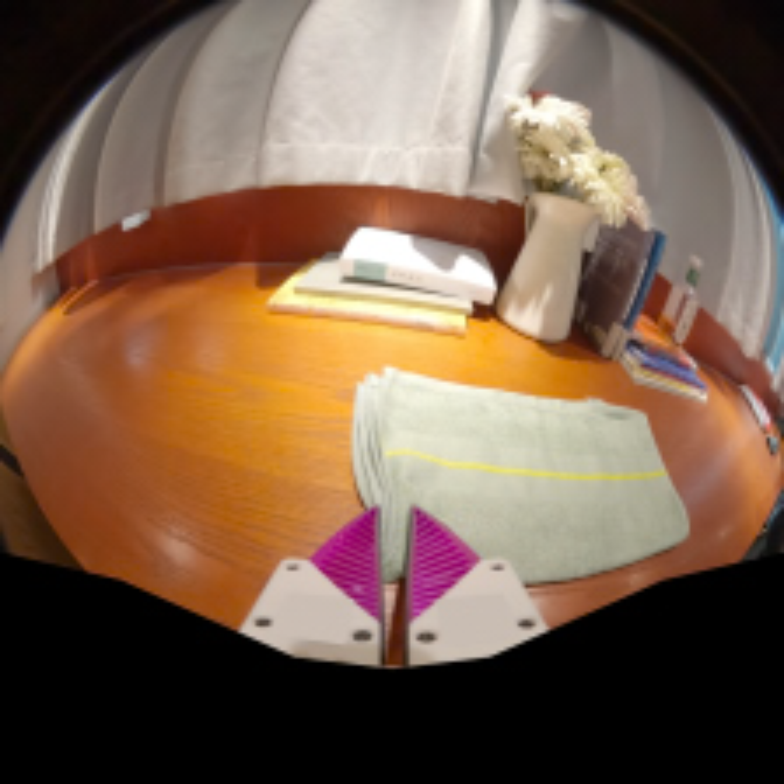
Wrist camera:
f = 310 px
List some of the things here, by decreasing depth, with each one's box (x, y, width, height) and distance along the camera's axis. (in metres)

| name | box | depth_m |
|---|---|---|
| white book | [294, 256, 178, 59] | 0.444 |
| white book | [340, 228, 157, 76] | 0.417 |
| yellow book | [266, 259, 200, 77] | 0.408 |
| white ceramic vase | [497, 192, 101, 151] | 0.398 |
| green folded towel | [354, 368, 336, 216] | 0.229 |

